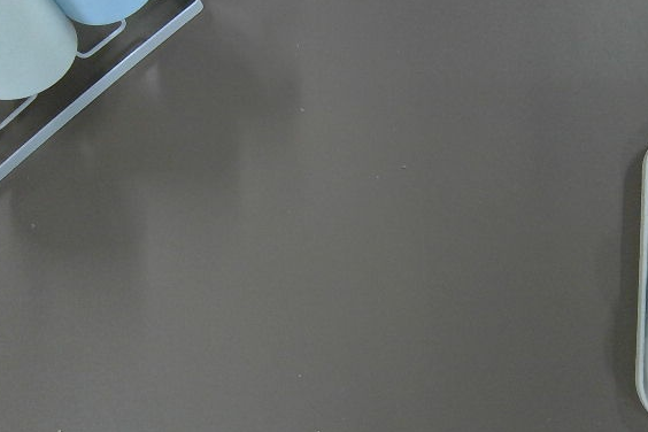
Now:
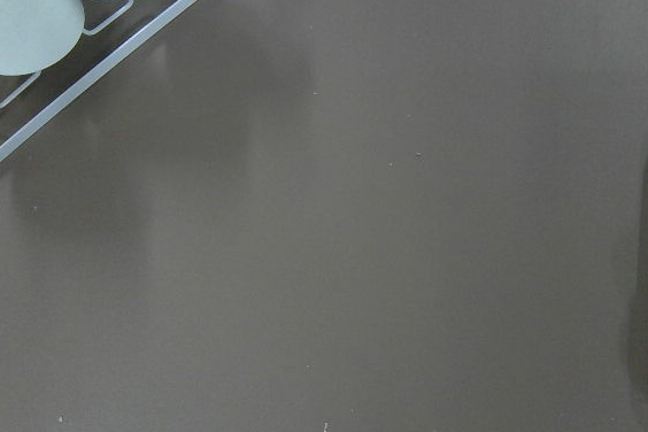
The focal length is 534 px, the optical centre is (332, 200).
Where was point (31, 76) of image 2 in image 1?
[27, 99]
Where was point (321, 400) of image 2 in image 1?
[313, 409]
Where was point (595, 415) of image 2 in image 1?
[582, 419]
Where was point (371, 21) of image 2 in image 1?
[356, 39]
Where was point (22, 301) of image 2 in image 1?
[21, 317]
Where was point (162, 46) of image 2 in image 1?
[154, 67]
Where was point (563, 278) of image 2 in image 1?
[547, 285]
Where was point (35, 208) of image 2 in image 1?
[32, 226]
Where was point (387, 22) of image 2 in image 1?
[372, 39]
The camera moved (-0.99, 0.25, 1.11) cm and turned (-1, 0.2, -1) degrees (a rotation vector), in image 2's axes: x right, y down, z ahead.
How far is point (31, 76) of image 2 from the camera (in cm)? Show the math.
Match in image 1: (27, 99)
Lens distortion: small
Corrected for the turn = (27, 99) rotated by (1, -0.2, 1) degrees = (25, 84)
Disparity in y = 84 - 76 = 8 px, too small to triangulate
Depth by eye ≈ 39.4 cm
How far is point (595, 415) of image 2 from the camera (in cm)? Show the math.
Match in image 1: (582, 419)
Lens distortion: small
Corrected for the turn = (582, 419) rotated by (1, -0.2, 1) degrees = (574, 412)
Disparity in x = 574 - 595 = -21 px
Pixels from centre = 574 - 332 = 242 px
Depth = (focal length * move right - pixels from centre * move ahead) / disparity = (534 * (-0.99) - 242 * 1.11) / (-21) = (-528.66 - 268.62) / (-21) = -797.28 / (-21) = 38.0 cm
